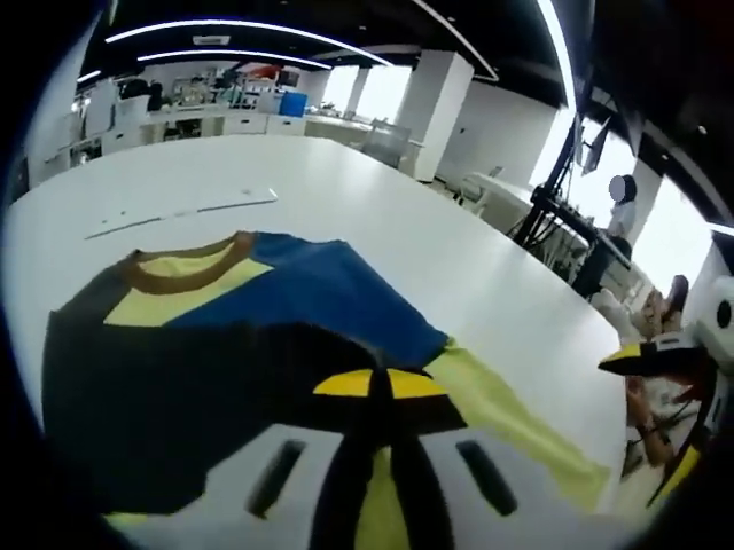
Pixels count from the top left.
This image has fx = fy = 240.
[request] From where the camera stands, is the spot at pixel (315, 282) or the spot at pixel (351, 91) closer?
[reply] The spot at pixel (315, 282)
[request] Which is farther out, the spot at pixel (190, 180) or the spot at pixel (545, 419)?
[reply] The spot at pixel (190, 180)
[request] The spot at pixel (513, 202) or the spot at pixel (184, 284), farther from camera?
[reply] The spot at pixel (513, 202)
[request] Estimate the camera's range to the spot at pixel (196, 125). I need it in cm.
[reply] 290.3 cm
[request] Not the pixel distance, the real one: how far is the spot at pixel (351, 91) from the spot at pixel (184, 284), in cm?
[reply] 698.2 cm
